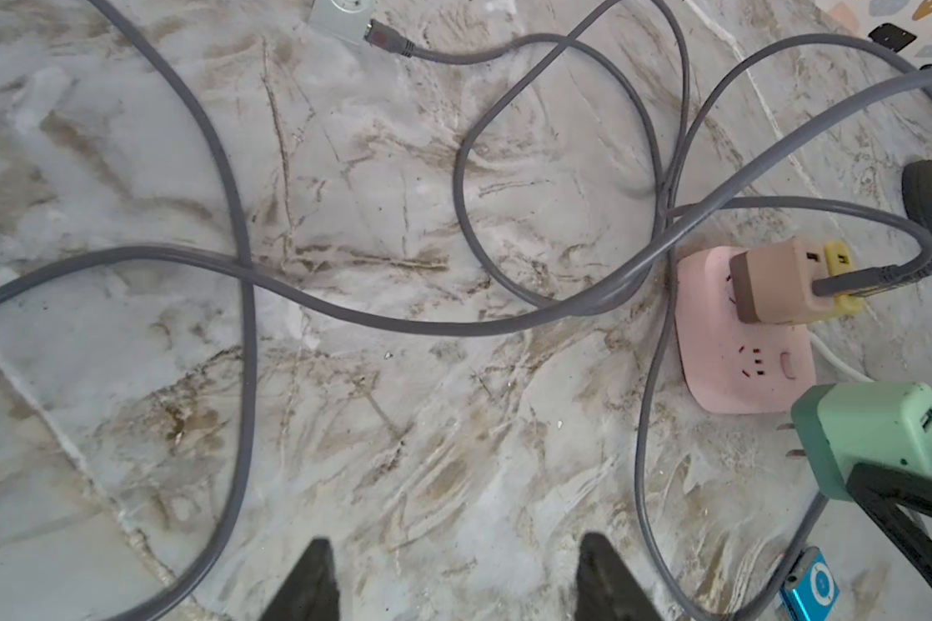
distance from fingertips to the pink power strip located at <745, 364>? Use a full sentence.
The distance separating the pink power strip located at <745, 364> from the fingertips is 0.299 meters.

From the wrist camera, does the green charger block located at <862, 423> show up left or right of the gripper? Use a full sentence.
With the gripper as reference, the green charger block located at <862, 423> sits to the right.

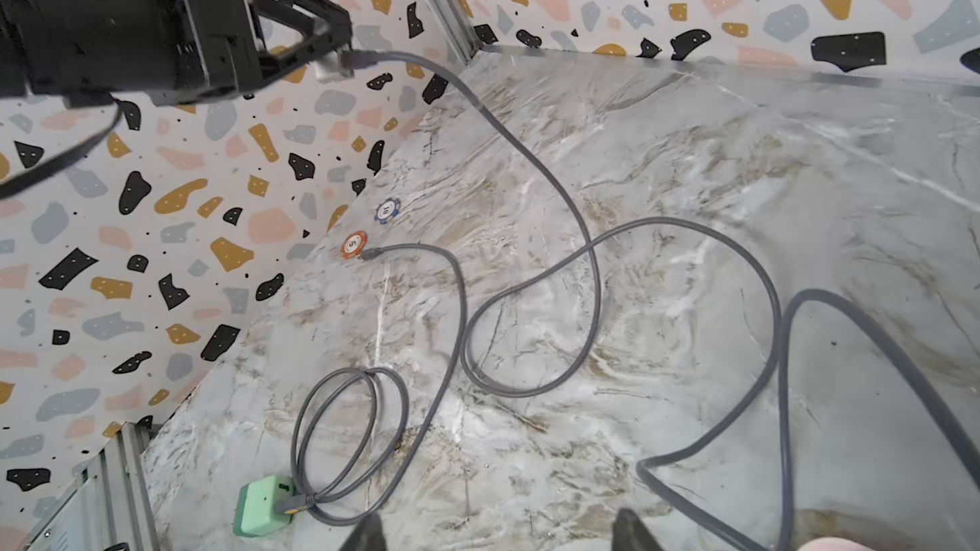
distance from fingertips to the green charger block located at <259, 517>? Use a full sentence.
The distance separating the green charger block located at <259, 517> from the fingertips is 0.399 meters.

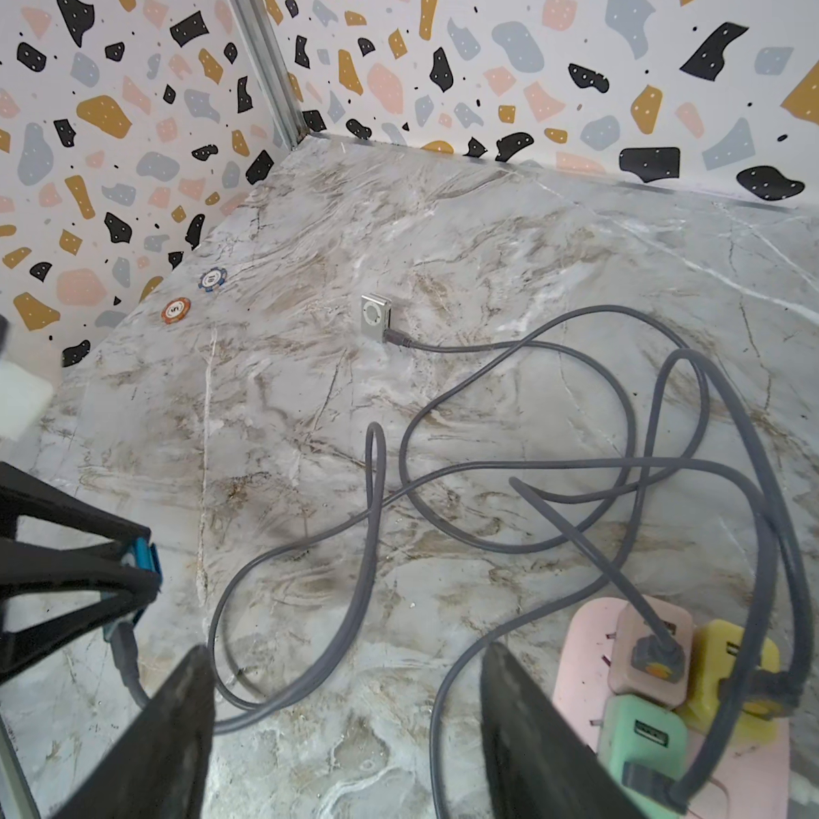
distance from fingertips to the green charger located at <645, 735>? Use a full sentence.
The distance separating the green charger located at <645, 735> from the fingertips is 0.178 meters.

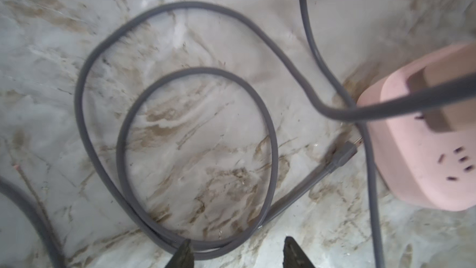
distance from fingertips to the pink power strip located at <439, 170>? Use a full sentence.
The distance separating the pink power strip located at <439, 170> from the fingertips is 0.139 meters.

